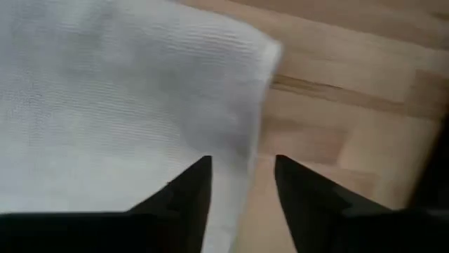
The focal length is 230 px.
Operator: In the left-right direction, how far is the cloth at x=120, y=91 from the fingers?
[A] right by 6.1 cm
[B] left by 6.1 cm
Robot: B
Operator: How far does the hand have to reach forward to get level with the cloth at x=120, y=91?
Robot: 1.3 cm
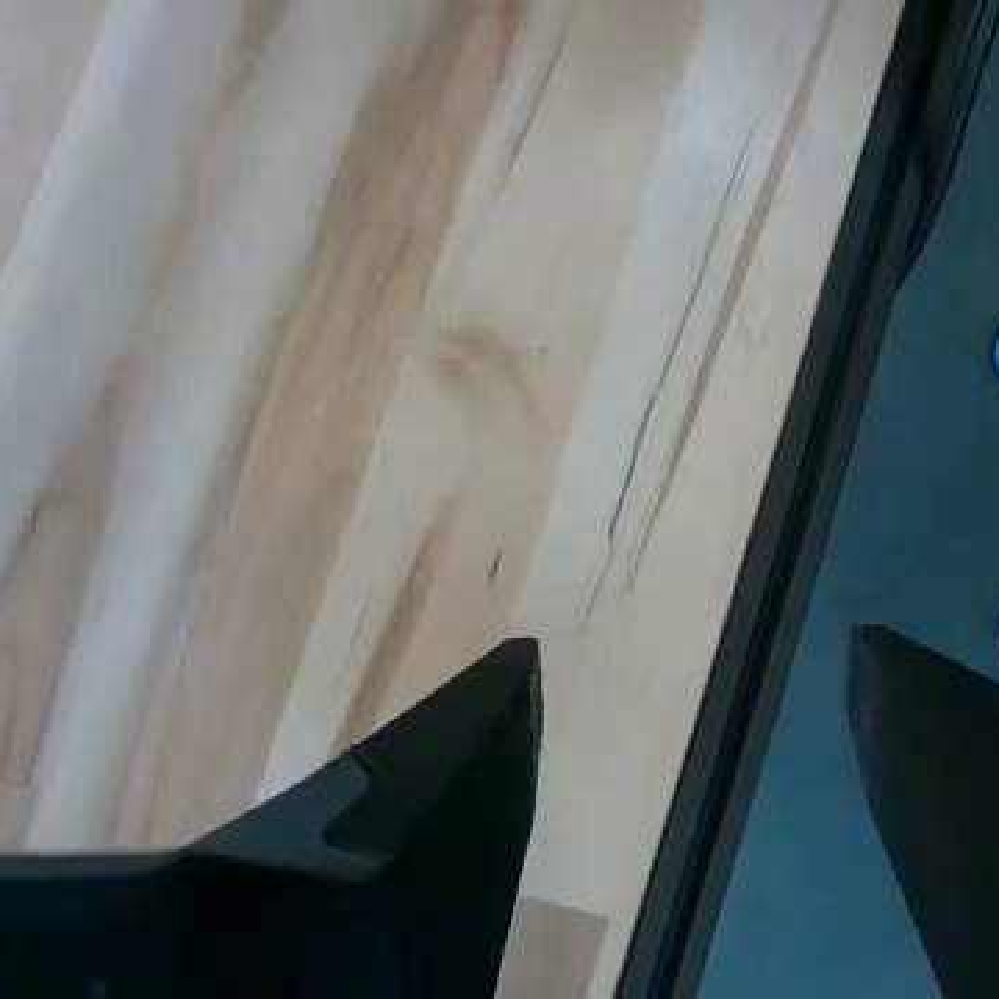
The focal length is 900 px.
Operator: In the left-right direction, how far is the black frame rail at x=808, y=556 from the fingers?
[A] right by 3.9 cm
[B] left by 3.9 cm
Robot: A
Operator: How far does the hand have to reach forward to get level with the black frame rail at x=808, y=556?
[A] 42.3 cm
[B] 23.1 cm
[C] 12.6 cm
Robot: C
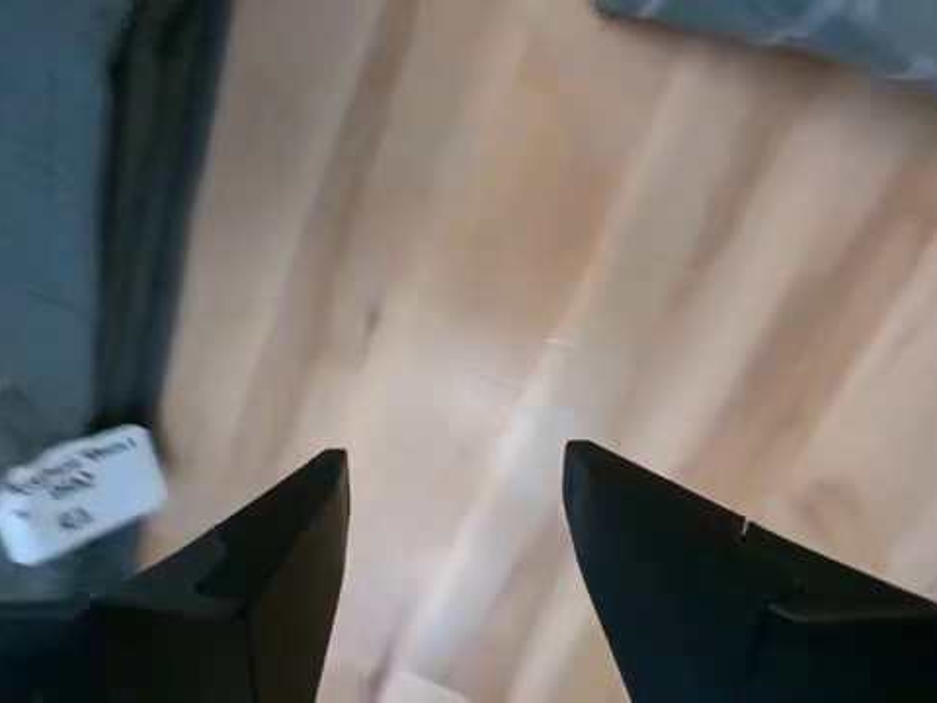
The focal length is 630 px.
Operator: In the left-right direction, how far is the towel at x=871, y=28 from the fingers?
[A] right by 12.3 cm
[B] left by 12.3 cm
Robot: A
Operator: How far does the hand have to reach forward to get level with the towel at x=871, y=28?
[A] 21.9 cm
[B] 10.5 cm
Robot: B
